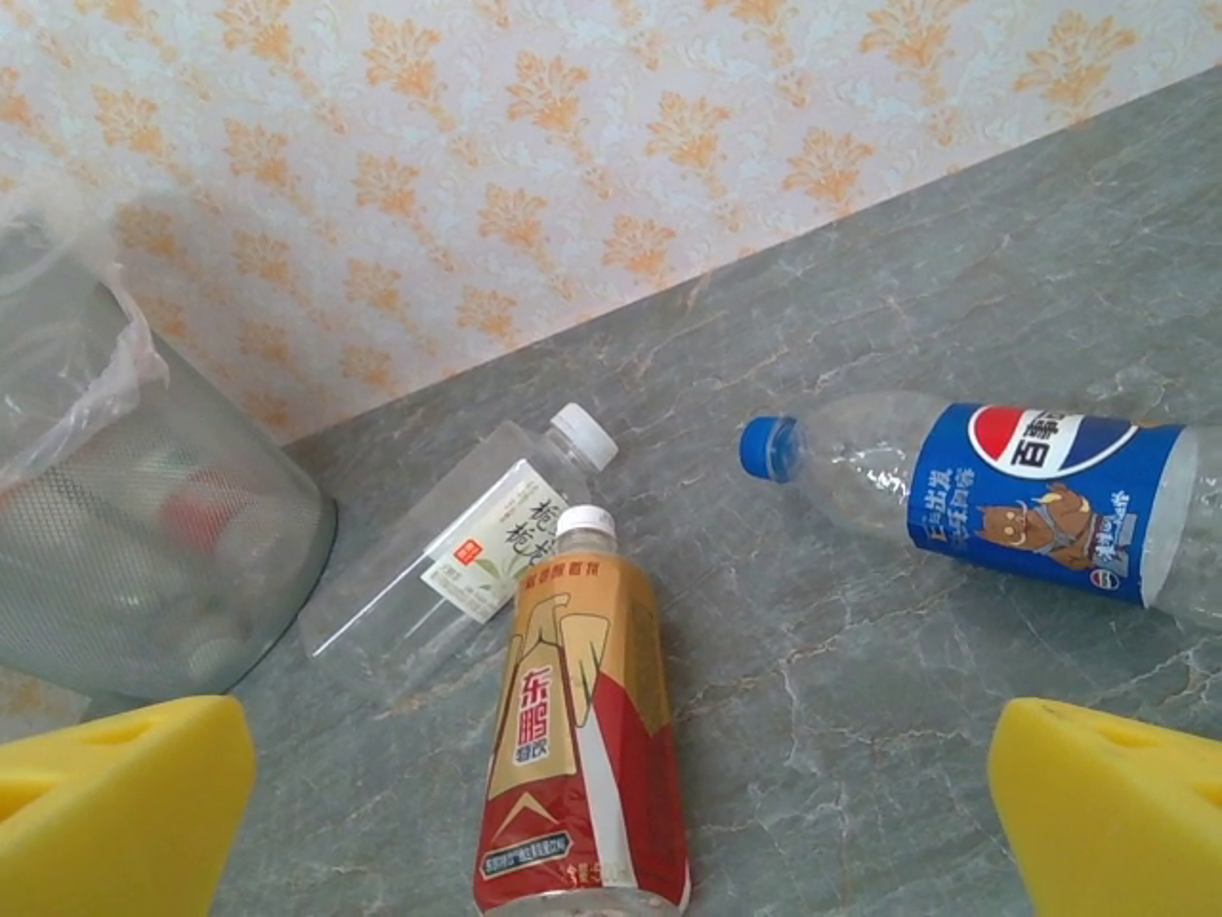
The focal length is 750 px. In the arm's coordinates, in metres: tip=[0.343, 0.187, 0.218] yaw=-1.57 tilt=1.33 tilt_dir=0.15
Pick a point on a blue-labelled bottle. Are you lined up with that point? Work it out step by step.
Blue-labelled bottle: pixel (1096, 505)
Going straight down, the gripper lands: below the picture
Error right in the picture ~ 0.087 m
Error up in the picture ~ 0.118 m
Picture right, in the arm's axes = (cos(yaw), sin(yaw)) = (cos(-1.57), sin(-1.57)) = (0.001, -1.000)
Picture up, in the arm's axes = (-sin(yaw), cos(yaw)) = (1.000, 0.001)
Move = error right * picture right + error up * picture up = 0.087 * (0.001, -1.000) + 0.118 * (1.000, 0.001) = (0.118, -0.087) m
New position = tip + move = (0.343, 0.187) + (0.118, -0.087) = (0.461, 0.100) m
Length of the move = sqrt(0.118**2 + (-0.087)**2) = 0.147 m
Lined up (within 0.02 m)? 0.147 >= 0.02, so no
